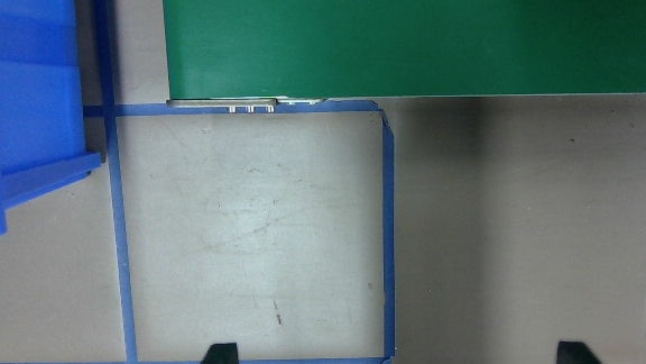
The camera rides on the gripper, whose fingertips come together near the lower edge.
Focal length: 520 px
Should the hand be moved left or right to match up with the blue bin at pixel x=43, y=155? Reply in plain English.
To center on the blue bin at pixel x=43, y=155, the arm must translate left.
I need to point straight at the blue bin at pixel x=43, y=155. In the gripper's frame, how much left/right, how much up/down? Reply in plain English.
To line the gripper up with the blue bin at pixel x=43, y=155 in its own frame, it should move 25.2 cm to the left and 3.9 cm up.
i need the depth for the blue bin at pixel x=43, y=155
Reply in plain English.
The estimated depth of the blue bin at pixel x=43, y=155 from the camera is 38.8 cm.
